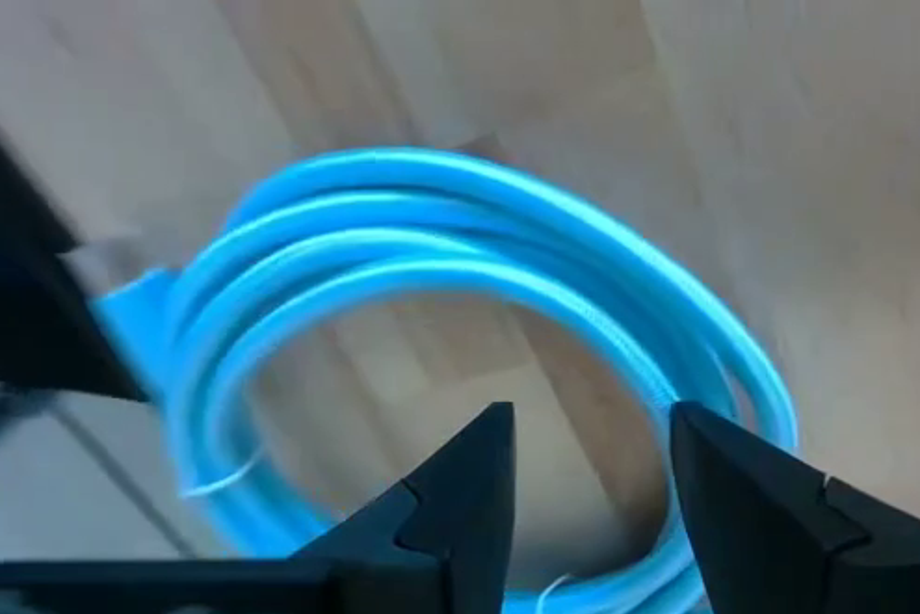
<question>Looking at this frame, how far are the fingertips from the coil at (426, 179)?</question>
<answer>About 0.059 m</answer>
